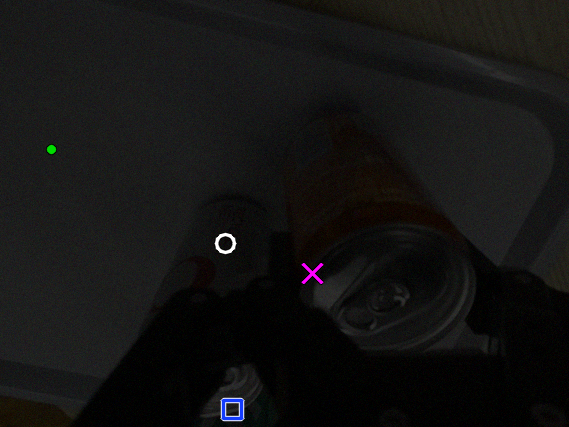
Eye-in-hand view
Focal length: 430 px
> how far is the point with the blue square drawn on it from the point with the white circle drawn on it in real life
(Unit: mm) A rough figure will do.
around 74 mm
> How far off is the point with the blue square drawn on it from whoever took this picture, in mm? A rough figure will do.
around 187 mm
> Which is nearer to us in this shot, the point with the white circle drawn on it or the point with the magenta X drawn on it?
the point with the magenta X drawn on it
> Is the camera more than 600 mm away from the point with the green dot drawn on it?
no
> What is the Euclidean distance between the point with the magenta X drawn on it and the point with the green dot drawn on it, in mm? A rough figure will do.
around 187 mm
